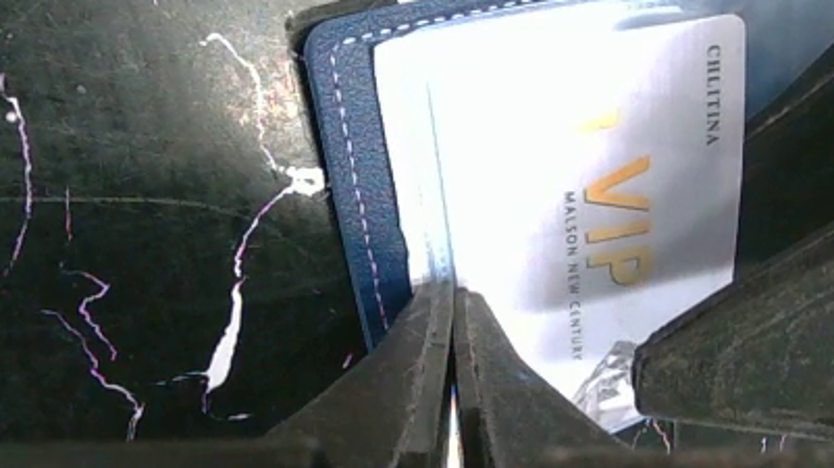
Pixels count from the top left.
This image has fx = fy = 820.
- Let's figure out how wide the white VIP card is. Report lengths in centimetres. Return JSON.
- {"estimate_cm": 6.4}
